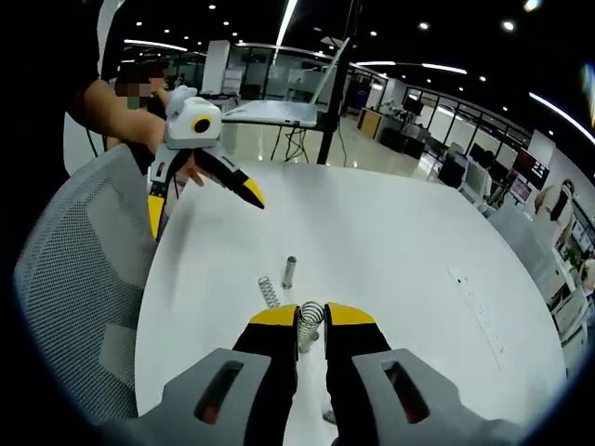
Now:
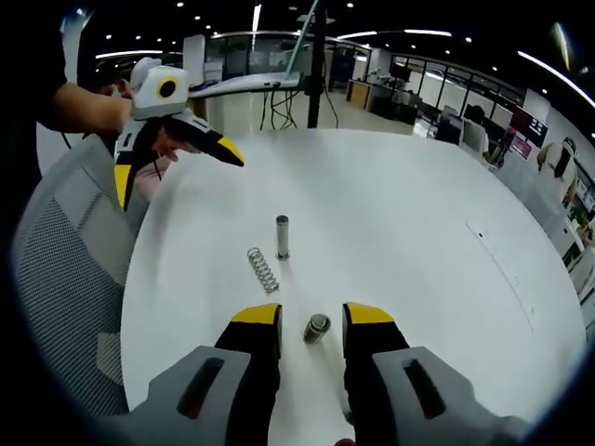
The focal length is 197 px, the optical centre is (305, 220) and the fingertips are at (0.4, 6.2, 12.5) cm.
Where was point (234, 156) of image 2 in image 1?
[257, 199]
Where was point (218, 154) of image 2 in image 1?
[242, 194]
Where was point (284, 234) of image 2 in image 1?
[291, 271]
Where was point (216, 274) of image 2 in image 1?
[229, 295]
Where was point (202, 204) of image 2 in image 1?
[220, 232]
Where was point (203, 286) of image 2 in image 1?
[217, 304]
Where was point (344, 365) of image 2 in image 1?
[326, 367]
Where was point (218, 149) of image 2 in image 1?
[243, 189]
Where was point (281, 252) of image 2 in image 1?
[285, 282]
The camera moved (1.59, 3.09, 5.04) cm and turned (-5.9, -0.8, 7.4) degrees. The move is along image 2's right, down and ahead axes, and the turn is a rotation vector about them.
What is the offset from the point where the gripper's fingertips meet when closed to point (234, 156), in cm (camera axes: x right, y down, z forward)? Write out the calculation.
Same point in image 1: (257, 199)
Lens distortion: too large to triangulate
Depth: about 22.6 cm
Right of the camera: about -8.8 cm
Down from the camera: about -7.9 cm
Offset = (right, down, depth) - fingertips = (-8.8, -7.9, 22.6) - (0.4, 6.2, 12.5) = (-9.2, -14.1, 10.1) cm
Would closing now pinch that exact spot? no
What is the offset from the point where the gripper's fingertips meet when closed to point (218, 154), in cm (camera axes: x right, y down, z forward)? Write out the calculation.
Same point in image 1: (242, 194)
Lens distortion: too large to triangulate
Depth: about 22.4 cm
Right of the camera: about -10.9 cm
Down from the camera: about -8.3 cm
Offset = (right, down, depth) - fingertips = (-10.9, -8.3, 22.4) - (0.4, 6.2, 12.5) = (-11.3, -14.5, 9.9) cm
Would closing now pinch that exact spot? no
